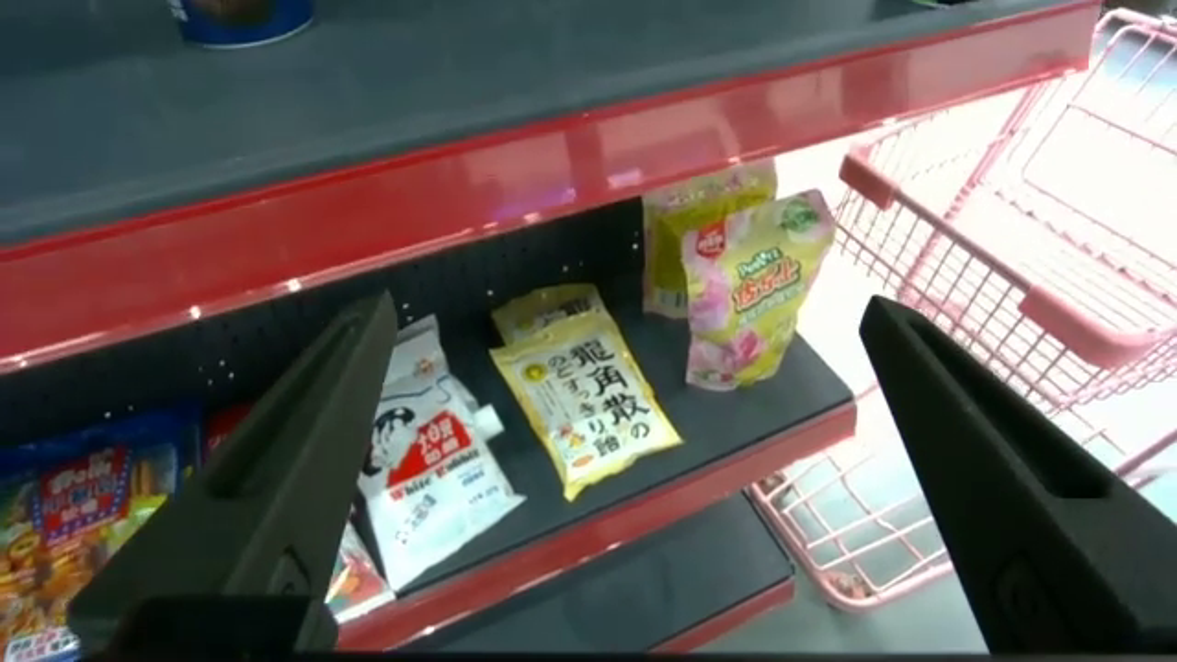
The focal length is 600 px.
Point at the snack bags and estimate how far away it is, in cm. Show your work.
Location: (585, 414)
Endpoints: (531, 425), (638, 368)
Size in the image = sqrt((638 - 531)**2 + (425 - 368)**2) = 121 px
Actual size ~ 13.1 cm
Distance = focal length * actual size / size in the image = 600 * 13.1 / 121 = 65.0 cm
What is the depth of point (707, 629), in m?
0.900
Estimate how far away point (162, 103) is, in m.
0.261
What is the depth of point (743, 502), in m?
0.991
